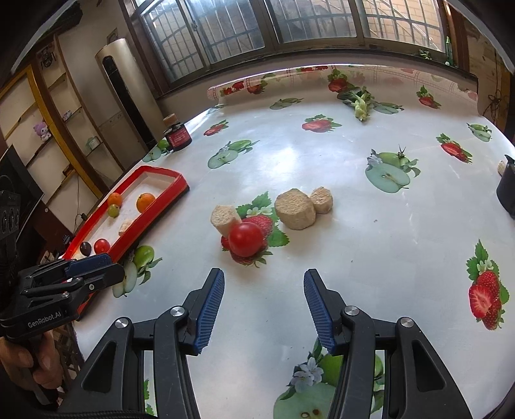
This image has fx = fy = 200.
### Suppose someone pokes the dark jar at <177, 137> so it slides right in the picture; does it go toward the centre or away from the centre of the frame?
toward the centre

### Would the dark jar at <177, 137> need a longer hook than the green fruit at <144, 255> to pull it in to the camera?
yes

### Dragging both straight at the camera, does the dark jar at <177, 137> reach it before the red tomato at <245, 236>?
no

### To push the green fruit at <144, 255> aside, should the gripper travel along the left or right part of the frame?
left

### Suppose someone at the camera is told the green fruit at <144, 255> is rightward of the red tomato at <245, 236>. Were they told the truth?
no

